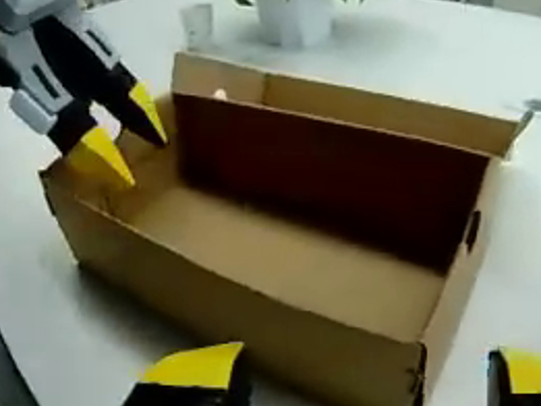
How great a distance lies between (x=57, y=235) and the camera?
388 mm

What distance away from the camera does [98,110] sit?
621 millimetres

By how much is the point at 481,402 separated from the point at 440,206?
0.138m

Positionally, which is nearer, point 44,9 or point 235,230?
point 44,9

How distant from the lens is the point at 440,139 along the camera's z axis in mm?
413

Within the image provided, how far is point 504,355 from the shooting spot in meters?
0.094

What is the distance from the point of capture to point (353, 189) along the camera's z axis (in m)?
0.327

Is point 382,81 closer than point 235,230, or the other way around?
point 235,230

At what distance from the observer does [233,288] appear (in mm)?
205

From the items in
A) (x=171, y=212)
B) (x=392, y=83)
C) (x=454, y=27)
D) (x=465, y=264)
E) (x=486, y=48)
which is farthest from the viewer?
(x=454, y=27)

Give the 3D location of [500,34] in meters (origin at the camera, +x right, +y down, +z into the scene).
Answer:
(0.467, -0.346, 0.765)

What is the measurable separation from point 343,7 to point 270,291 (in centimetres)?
93.9

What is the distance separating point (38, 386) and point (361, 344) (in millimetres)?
228

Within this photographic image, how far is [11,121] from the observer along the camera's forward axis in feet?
2.102

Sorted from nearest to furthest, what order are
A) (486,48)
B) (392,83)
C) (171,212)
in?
1. (171,212)
2. (392,83)
3. (486,48)

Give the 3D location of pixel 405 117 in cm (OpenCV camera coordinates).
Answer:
(13.8, -8.8, 43.0)

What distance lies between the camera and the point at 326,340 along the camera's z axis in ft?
0.608

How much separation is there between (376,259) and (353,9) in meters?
0.866

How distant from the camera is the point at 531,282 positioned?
0.271 m

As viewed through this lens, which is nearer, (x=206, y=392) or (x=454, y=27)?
(x=206, y=392)

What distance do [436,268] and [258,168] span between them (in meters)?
0.170

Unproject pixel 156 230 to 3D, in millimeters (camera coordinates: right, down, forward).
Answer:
(-100, 26, 375)

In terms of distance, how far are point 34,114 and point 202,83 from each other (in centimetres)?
22.0
